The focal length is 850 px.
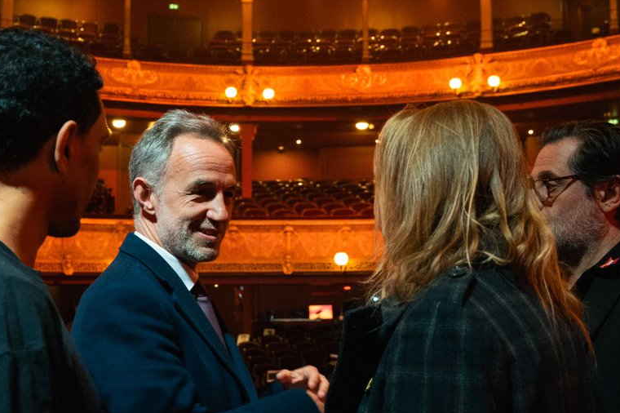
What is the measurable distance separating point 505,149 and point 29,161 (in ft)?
2.87

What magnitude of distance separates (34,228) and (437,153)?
0.74 m

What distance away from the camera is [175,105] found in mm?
19860

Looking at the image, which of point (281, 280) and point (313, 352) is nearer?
point (313, 352)

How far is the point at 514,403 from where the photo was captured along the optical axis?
148 centimetres

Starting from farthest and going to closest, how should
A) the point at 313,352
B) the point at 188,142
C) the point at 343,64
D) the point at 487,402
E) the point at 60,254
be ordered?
the point at 343,64 > the point at 60,254 > the point at 313,352 > the point at 188,142 > the point at 487,402

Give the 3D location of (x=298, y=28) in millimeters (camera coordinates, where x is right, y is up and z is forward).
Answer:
(-336, 5016, 23956)

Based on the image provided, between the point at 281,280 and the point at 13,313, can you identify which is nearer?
the point at 13,313

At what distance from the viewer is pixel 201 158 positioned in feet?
7.44

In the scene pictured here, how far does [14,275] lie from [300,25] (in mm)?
23351

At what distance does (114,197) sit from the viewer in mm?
22920

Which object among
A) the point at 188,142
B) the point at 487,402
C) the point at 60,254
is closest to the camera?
the point at 487,402

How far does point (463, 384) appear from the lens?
142 cm

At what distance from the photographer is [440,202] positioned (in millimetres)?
1613

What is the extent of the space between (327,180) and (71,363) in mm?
21095

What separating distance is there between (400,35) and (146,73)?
267 inches

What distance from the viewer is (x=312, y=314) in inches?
774

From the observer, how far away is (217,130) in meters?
2.39

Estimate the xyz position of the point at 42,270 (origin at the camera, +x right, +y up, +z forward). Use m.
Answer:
(-5.28, -1.27, 16.67)

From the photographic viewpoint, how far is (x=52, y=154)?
1387 millimetres

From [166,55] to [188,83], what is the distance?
101cm

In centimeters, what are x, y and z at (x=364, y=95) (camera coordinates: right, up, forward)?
(126, 257, 1989)

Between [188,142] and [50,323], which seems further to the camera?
[188,142]
